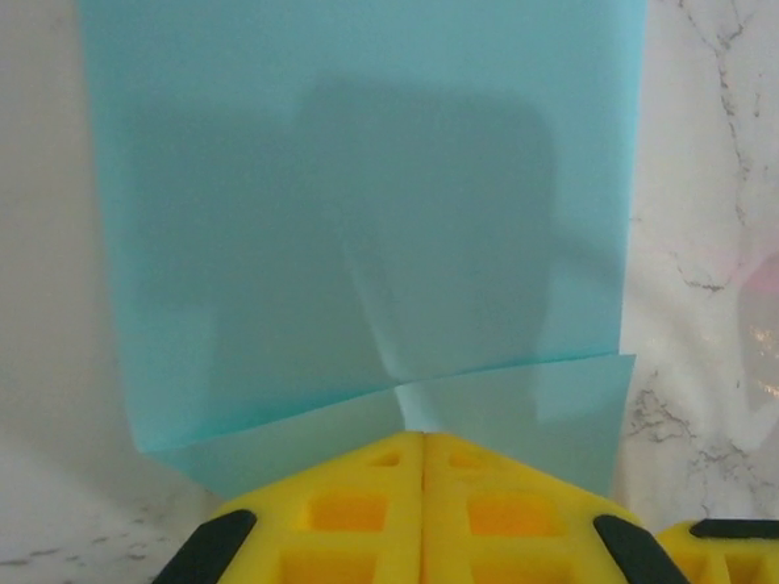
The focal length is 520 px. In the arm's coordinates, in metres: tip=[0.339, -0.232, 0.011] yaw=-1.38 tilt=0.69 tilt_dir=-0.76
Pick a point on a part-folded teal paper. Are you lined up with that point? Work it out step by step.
Part-folded teal paper: pixel (363, 187)
Where the gripper would land if lowered vertically: (421, 458)
Offset right in the picture ≈ -0.012 m
Offset up in the picture ≈ 0.049 m
Picture right, in the arm's axes = (cos(yaw), sin(yaw)) = (cos(-1.38), sin(-1.38)) = (0.190, -0.982)
Picture up, in the arm's axes = (-sin(yaw), cos(yaw)) = (0.982, 0.190)
Move = offset right * picture right + offset up * picture up = -0.012 * (0.190, -0.982) + 0.049 * (0.982, 0.190) = (0.046, 0.021) m
Target = tip + move = (0.339, -0.232) + (0.046, 0.021) = (0.385, -0.211) m
Length of the move = sqrt(0.046^2 + 0.021^2) = 0.051 m
Lined up (within 0.02 m)? 0.051 >= 0.02, so no
